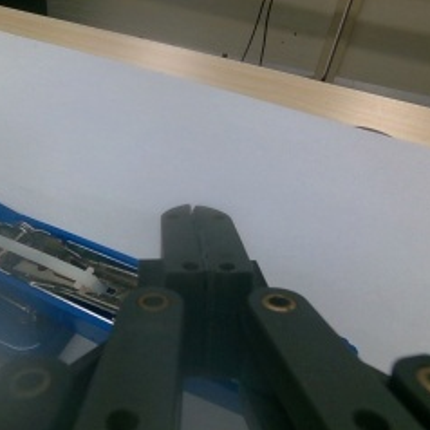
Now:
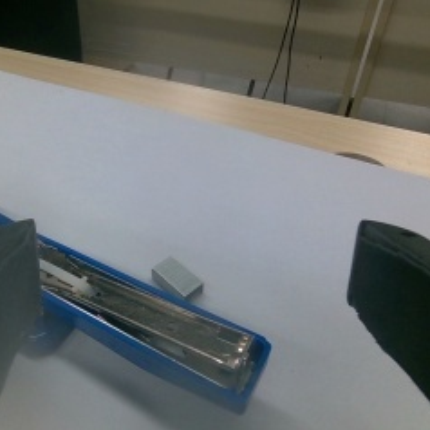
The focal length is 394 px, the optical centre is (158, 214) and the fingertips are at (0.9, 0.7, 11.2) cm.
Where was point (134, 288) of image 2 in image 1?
[157, 279]
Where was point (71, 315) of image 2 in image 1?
[72, 317]
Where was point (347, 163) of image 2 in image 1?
[364, 135]
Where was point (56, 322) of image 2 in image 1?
[55, 329]
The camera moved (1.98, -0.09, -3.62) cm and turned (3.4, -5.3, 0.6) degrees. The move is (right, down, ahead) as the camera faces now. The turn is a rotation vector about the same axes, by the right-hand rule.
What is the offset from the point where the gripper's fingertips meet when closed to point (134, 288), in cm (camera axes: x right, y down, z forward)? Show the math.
Match in image 1: (157, 279)
Lens distortion: small
Corrected for the turn = (157, 279) rotated by (-3.4, 5.3, -0.6) degrees = (195, 303)
Shift in x = 195 - 134 = 61 px
Pixels from centre = 195 - 158 = 37 px
Depth = (focal length * move right - pixels from centre * move ahead) / shift = (394 * 1.98 - 37 * (-3.62)) / 61 = (780.12 - (-133.94)) / 61 = 914.06 / 61 = 15.0 cm
Right of the camera = (x - centre x) * depth / focal length = (134 - 158) * 15.0 / 394 = -0.9 cm
Down from the camera = (y - centre y) * depth / focal length = (288 - 214) * 15.0 / 394 = 2.8 cm
From the fingertips = (right, down, depth) - fingertips = (-0.9, 2.8, 15.0) - (0.9, 0.7, 11.2) = (-1.8, 2.1, 3.8) cm
Is that point where the fingertips would close? no
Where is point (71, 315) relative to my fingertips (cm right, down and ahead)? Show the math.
Match in image 1: (72, 317)
Lens distortion: small
Corrected for the turn = (72, 317) rotated by (-3.4, 5.3, -0.6) degrees = (110, 341)
Shift in x = 110 - 71 = 39 px
Pixels from centre = 110 - 158 = -48 px
Depth = (focal length * move right - pixels from centre * move ahead) / shift = (394 * 1.98 - (-48) * (-3.62)) / 39 = (780.12 - 173.76) / 39 = 606.36 / 39 = 15.5 cm
Right of the camera = (x - centre x) * depth / focal length = (71 - 158) * 15.5 / 394 = -3.4 cm
Down from the camera = (y - centre y) * depth / focal length = (315 - 214) * 15.5 / 394 = 4.0 cm
From the fingertips = (right, down, depth) - fingertips = (-3.4, 4.0, 15.5) - (0.9, 0.7, 11.2) = (-4.3, 3.3, 4.3) cm
Is that point where the fingertips would close? no
